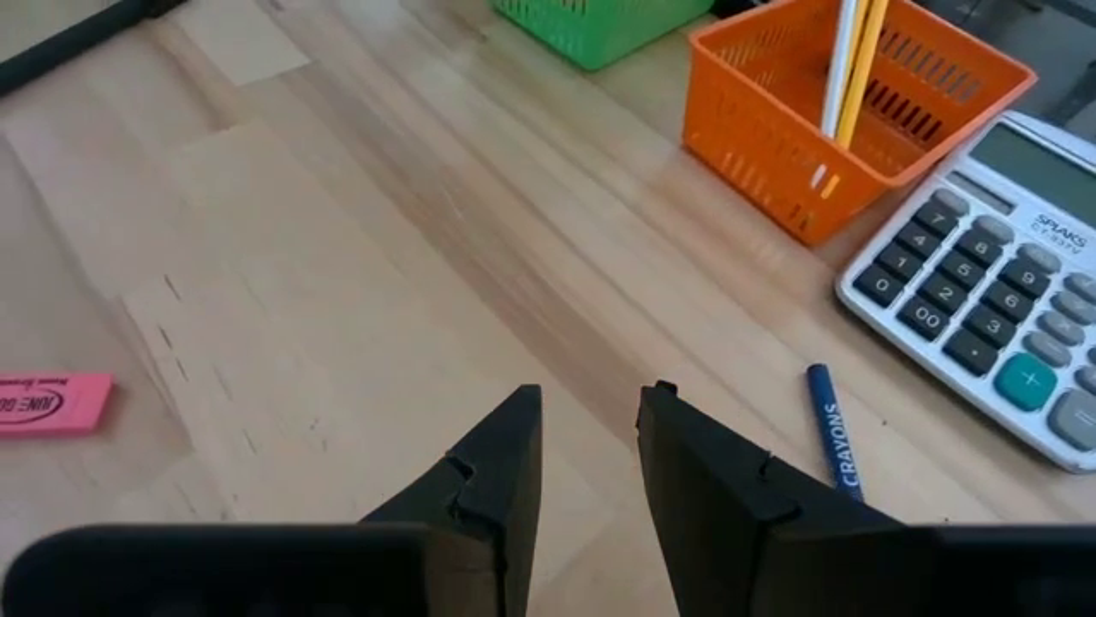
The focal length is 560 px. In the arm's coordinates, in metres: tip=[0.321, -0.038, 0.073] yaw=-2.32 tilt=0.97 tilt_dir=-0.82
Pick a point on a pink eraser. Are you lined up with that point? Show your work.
Pink eraser: at (52, 401)
Where the gripper would land if it went straight down: (549, 522)
Gap right in the image ≈ -0.160 m
Gap up in the image ≈ 0.028 m
Image right, in the arm's axes = (cos(yaw), sin(yaw)) = (cos(-2.32), sin(-2.32)) = (-0.681, -0.732)
Image up, in the arm's axes = (-sin(yaw), cos(yaw)) = (0.732, -0.681)
Move = gap right × image right + gap up × image up = -0.160 × (-0.681, -0.732) + 0.028 × (0.732, -0.681) = (0.129, 0.098) m
Target = tip + move = (0.321, -0.038) + (0.129, 0.098) = (0.450, 0.060) m
Distance to move = √(0.129² + 0.098²) = 0.162 m
Lined up (within 0.02 m)? 0.162 ≥ 0.02, so no
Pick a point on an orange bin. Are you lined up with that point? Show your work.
Orange bin: at (946, 83)
Where the gripper would land if it went straight down: (549, 522)
Gap right in the image ≈ 0.215 m
Gap up in the image ≈ 0.227 m
Image right, in the arm's axes = (cos(yaw), sin(yaw)) = (cos(-2.32), sin(-2.32)) = (-0.681, -0.732)
Image up, in the arm's axes = (-sin(yaw), cos(yaw)) = (0.732, -0.681)
Move = gap right × image right + gap up × image up = 0.215 × (-0.681, -0.732) + 0.227 × (0.732, -0.681) = (0.020, -0.312) m
Target = tip + move = (0.321, -0.038) + (0.020, -0.312) = (0.341, -0.350) m
Distance to move = √(0.020² + (-0.312)²) = 0.313 m
Lined up (within 0.02 m)? 0.313 ≥ 0.02, so no
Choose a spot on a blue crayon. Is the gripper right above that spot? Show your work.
Blue crayon: at (824, 396)
Where the gripper would land if it went straight down: (549, 522)
Gap right in the image ≈ 0.108 m
Gap up in the image ≈ 0.050 m
Image right, in the arm's axes = (cos(yaw), sin(yaw)) = (cos(-2.32), sin(-2.32)) = (-0.681, -0.732)
Image up, in the arm's axes = (-sin(yaw), cos(yaw)) = (0.732, -0.681)
Move = gap right × image right + gap up × image up = 0.108 × (-0.681, -0.732) + 0.050 × (0.732, -0.681) = (-0.037, -0.113) m
Target = tip + move = (0.321, -0.038) + (-0.037, -0.113) = (0.284, -0.151) m
Distance to move = √((-0.037)² + (-0.113)²) = 0.119 m
Lined up (within 0.02 m)? 0.119 ≥ 0.02, so no
